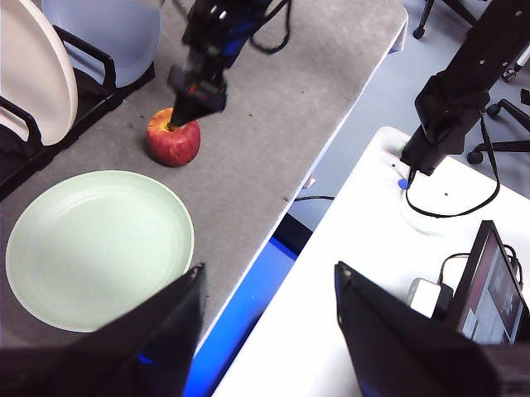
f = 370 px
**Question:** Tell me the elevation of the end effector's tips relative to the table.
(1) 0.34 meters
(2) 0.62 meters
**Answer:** 1

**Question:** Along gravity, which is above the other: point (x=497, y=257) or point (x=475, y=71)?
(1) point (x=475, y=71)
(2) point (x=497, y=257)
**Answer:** 1

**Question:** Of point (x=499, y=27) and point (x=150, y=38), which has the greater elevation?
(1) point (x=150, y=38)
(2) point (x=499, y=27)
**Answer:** 2

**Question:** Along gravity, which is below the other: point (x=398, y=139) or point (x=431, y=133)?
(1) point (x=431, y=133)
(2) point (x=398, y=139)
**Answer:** 2

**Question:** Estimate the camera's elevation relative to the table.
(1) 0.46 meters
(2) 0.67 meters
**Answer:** 1

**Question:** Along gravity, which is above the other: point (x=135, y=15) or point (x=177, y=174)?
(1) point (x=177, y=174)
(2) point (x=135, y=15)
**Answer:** 2

